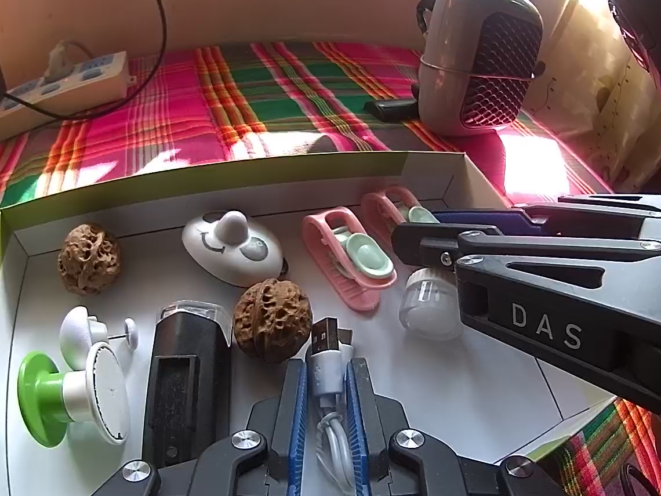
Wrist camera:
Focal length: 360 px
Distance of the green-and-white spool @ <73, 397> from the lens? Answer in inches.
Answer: 3.3 in
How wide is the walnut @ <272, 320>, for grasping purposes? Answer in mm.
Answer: 28 mm
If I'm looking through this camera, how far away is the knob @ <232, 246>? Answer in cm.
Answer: 13.3 cm
